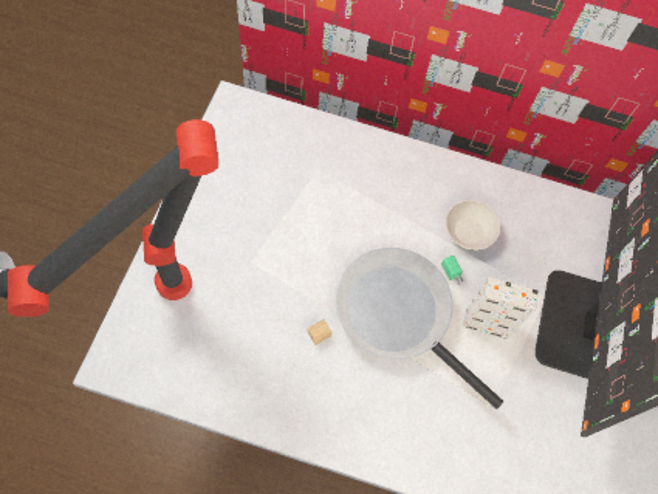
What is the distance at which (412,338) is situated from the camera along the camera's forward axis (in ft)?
4.65

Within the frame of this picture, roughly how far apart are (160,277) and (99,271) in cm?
110.2

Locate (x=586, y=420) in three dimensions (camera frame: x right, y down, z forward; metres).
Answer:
(0.466, 0.314, 1.248)

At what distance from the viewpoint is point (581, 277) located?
149.0 cm

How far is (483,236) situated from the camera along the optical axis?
152.3 centimetres

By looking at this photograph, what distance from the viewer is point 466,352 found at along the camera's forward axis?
4.644 ft

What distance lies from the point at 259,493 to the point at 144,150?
1305 millimetres

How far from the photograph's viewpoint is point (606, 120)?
1.59 m

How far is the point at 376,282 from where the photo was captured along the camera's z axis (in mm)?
1464

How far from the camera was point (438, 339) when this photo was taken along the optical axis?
4.515ft

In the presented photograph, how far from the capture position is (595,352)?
1303 millimetres

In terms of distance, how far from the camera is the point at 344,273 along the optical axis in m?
1.42

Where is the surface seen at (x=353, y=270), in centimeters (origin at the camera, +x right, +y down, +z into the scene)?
(5.2, 4.8, 144.4)

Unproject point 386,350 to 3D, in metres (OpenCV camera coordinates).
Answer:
(0.116, 0.210, 1.404)
